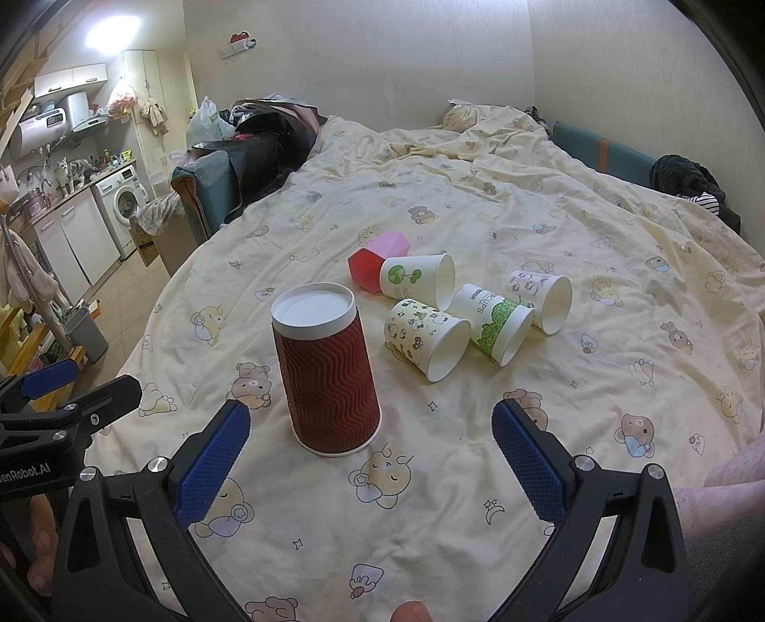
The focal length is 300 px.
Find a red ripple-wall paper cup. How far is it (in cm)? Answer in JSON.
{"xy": [327, 373], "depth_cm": 19.2}
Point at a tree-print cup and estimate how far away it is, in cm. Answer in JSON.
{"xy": [419, 280], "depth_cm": 33.3}
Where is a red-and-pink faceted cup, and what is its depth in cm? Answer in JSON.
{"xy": [377, 260], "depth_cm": 37.9}
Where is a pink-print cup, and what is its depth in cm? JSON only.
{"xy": [543, 298], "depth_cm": 27.7}
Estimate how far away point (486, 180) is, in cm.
72.6
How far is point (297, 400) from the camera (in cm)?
20.8
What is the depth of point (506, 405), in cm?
9.6
